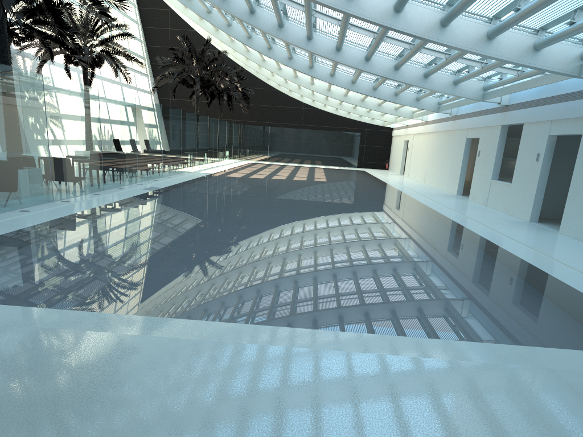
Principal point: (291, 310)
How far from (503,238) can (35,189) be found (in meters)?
10.1

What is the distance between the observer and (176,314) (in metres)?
4.93

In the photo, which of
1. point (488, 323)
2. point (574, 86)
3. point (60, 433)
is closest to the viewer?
point (60, 433)

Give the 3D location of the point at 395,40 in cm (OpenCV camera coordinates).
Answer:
(268, -693, 1272)

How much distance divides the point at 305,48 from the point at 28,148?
9272 mm

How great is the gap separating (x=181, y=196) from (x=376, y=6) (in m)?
7.12

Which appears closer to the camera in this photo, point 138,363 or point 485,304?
point 138,363

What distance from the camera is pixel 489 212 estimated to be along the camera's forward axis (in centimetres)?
1527

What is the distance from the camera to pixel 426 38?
9892 millimetres

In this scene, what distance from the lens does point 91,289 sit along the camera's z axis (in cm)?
551

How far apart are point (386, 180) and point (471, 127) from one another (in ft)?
28.9

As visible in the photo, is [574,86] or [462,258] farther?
[574,86]

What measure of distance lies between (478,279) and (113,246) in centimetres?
545

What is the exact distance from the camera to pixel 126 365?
3683 millimetres

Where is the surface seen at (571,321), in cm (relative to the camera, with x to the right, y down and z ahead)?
(315, 12, 557)

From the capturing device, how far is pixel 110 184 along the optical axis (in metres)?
14.4

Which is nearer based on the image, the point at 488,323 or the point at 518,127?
the point at 488,323

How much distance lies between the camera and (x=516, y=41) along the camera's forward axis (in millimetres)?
9836

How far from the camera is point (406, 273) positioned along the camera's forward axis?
7175 millimetres

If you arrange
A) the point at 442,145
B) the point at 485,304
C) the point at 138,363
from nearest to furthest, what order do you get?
1. the point at 138,363
2. the point at 485,304
3. the point at 442,145

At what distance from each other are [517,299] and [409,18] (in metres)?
6.66

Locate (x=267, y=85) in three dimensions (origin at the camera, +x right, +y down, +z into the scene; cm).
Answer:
(-184, -1760, 3867)

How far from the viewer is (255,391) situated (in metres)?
3.43
